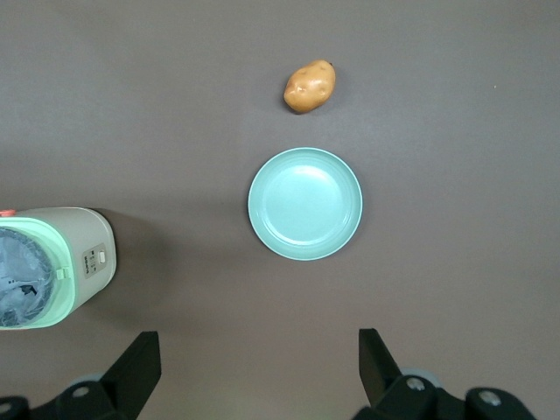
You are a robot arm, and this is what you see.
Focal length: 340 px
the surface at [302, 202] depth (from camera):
23.5 in.
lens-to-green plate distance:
23.5 in.
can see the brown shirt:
NO.
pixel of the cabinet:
Cabinet not found.
